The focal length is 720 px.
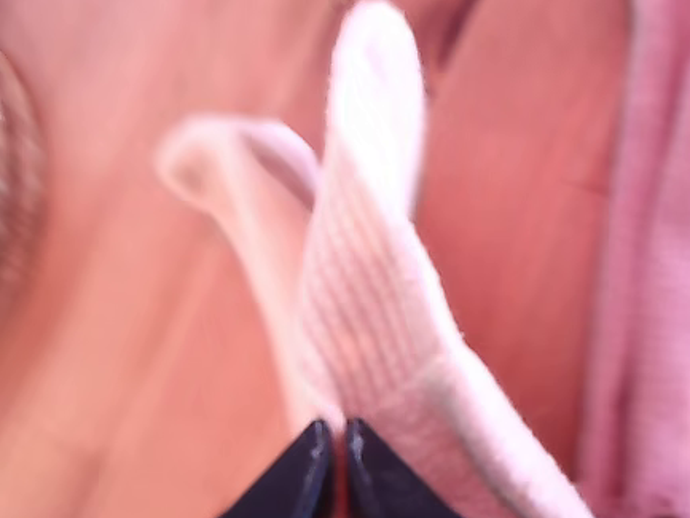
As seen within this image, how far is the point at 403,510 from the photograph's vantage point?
94 millimetres

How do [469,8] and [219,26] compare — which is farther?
[219,26]

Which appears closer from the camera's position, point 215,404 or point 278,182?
point 278,182

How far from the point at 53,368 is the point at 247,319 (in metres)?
0.081

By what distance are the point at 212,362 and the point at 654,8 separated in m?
0.163

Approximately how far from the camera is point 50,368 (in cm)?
25.7

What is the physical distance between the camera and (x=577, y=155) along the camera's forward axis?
205mm

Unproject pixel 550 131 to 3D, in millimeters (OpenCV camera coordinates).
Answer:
(58, -36, 209)

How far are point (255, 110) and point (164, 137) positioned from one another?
3.7cm

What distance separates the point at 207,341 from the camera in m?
0.236

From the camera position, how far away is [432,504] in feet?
0.317

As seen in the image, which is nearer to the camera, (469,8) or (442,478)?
(442,478)

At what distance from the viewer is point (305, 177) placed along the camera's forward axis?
6.70 inches

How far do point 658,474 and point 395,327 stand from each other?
74 mm

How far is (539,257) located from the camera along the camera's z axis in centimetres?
20.3

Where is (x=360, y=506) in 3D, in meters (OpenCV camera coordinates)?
(0.002, 0.035, 0.102)

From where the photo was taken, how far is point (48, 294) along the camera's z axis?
0.263 metres
